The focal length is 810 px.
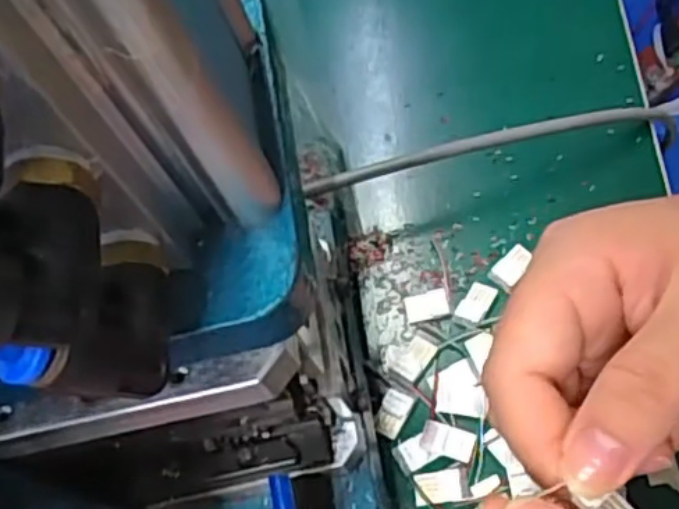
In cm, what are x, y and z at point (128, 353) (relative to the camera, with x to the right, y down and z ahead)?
(-3.3, 1.6, 13.7)

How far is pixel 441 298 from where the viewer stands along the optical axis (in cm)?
33.5

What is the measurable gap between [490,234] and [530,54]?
0.316 feet

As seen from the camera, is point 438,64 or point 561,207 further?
point 438,64

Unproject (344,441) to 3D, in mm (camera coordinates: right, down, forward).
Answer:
(2, 63, 271)

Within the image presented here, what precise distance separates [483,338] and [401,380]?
0.122 feet

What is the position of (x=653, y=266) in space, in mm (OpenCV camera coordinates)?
(84, 3, 208)

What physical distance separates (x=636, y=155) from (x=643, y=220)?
0.474ft

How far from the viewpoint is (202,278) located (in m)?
0.161

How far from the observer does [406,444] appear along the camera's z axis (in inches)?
12.19

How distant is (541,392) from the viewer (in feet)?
0.685

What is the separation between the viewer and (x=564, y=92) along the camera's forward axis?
36.9cm

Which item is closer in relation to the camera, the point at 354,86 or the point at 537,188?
the point at 537,188

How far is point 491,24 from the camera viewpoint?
0.394 meters

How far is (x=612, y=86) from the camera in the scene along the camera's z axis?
0.363 m

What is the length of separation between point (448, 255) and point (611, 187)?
0.080 metres

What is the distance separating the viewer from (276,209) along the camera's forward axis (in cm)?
16.4

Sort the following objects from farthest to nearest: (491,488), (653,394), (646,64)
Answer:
(646,64) → (491,488) → (653,394)

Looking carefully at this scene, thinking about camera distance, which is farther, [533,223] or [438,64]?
[438,64]

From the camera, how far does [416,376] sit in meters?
0.322

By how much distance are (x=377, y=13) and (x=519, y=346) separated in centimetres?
24.8

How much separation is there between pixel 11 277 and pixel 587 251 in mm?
150

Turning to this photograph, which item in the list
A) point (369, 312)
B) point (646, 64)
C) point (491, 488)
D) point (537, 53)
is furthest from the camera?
point (646, 64)
